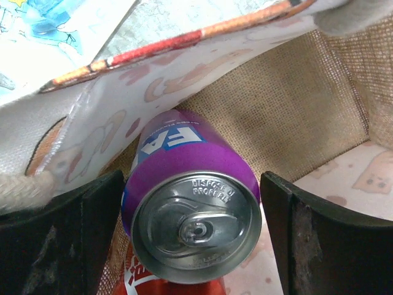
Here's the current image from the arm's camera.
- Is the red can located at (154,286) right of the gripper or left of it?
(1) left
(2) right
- 1
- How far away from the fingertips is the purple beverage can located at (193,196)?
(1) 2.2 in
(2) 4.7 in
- 1
